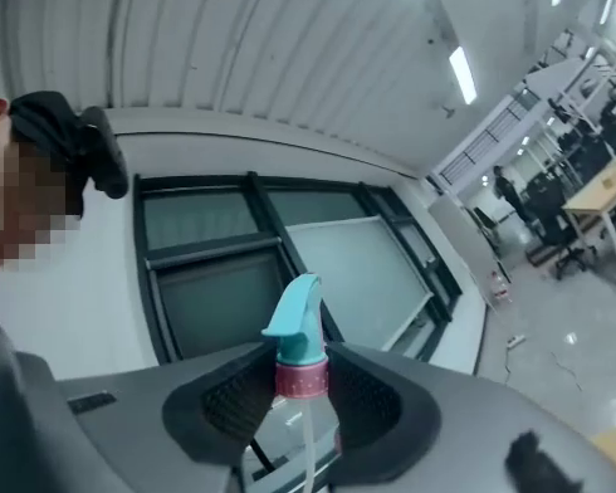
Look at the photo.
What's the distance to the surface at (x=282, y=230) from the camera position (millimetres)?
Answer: 1404 millimetres
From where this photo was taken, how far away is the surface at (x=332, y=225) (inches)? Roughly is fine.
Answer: 76 inches
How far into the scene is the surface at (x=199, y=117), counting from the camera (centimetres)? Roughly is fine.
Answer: 118 centimetres
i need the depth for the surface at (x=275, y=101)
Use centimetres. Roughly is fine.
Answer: 143 centimetres
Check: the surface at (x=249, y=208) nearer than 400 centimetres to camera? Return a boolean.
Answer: True
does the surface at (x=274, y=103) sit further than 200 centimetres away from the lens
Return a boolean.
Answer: False
